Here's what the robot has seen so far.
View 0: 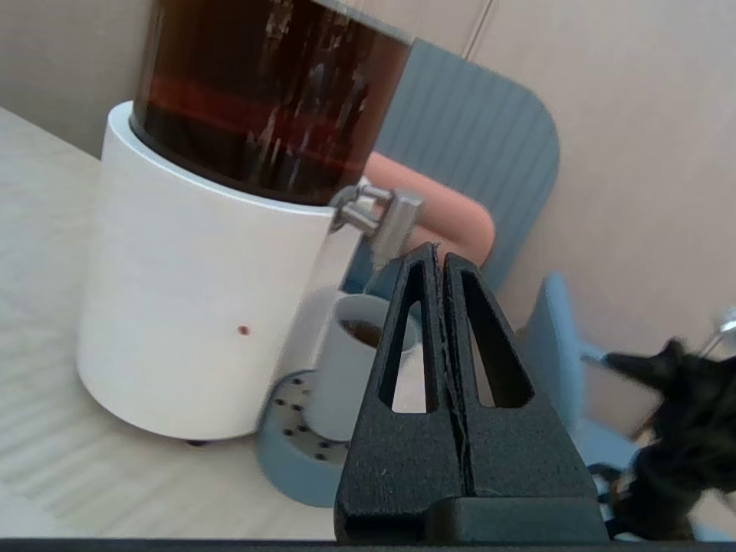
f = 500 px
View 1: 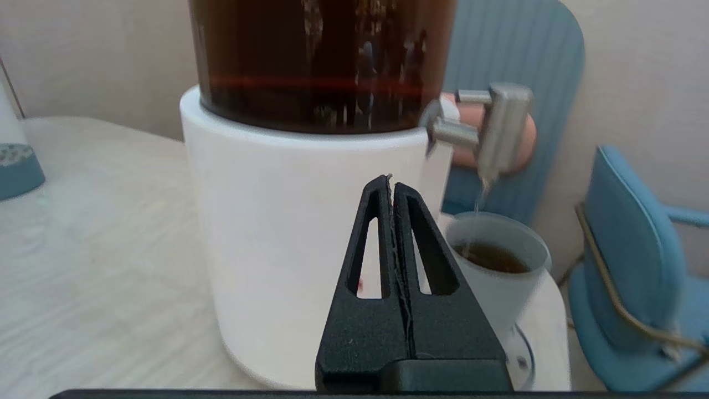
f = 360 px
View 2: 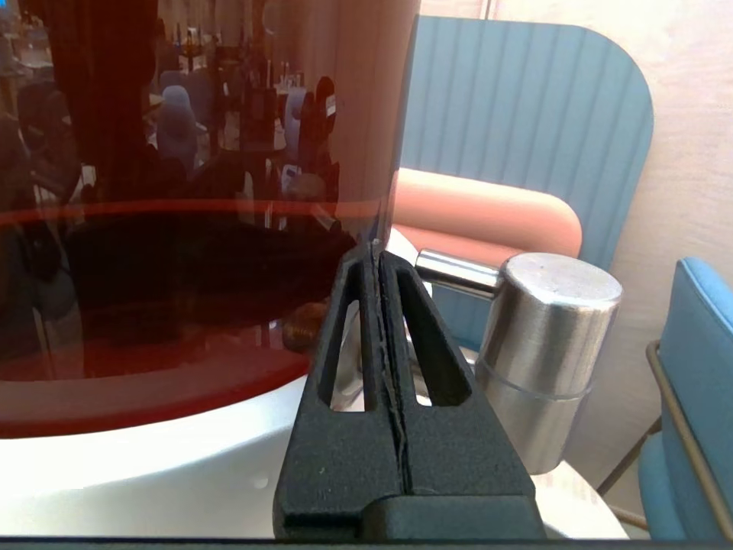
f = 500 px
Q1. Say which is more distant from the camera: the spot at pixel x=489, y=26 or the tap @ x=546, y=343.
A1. spot at pixel x=489, y=26

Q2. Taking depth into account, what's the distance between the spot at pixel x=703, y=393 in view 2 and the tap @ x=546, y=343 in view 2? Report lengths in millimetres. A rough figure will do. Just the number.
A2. 775

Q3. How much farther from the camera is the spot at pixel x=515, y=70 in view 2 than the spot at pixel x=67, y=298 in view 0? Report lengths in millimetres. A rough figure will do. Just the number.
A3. 407

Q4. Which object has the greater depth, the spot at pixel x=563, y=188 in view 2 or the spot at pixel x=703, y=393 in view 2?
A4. spot at pixel x=563, y=188 in view 2

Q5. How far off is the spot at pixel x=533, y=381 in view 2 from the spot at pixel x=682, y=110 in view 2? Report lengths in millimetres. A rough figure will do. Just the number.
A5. 1002

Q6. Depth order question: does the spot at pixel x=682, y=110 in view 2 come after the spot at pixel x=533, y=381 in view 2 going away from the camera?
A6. yes

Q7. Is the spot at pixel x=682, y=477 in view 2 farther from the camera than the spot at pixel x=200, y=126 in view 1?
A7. yes

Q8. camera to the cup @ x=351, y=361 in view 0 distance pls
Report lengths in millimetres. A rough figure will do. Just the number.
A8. 388

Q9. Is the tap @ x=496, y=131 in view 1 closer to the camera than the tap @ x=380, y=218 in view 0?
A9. yes

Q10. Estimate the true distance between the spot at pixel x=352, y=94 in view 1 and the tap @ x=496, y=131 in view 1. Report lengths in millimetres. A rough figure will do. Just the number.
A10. 93

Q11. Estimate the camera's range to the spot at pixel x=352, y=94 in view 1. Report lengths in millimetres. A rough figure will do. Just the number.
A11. 210

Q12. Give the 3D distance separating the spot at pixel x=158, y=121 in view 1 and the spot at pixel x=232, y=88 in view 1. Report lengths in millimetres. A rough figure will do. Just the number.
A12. 1206

